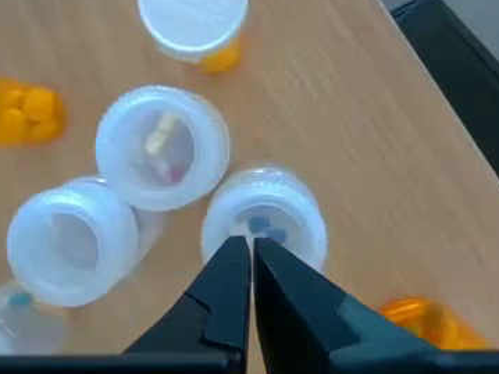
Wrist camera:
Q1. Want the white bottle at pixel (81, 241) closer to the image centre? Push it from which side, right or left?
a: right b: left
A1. b

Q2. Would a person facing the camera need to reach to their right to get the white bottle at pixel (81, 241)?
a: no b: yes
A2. b

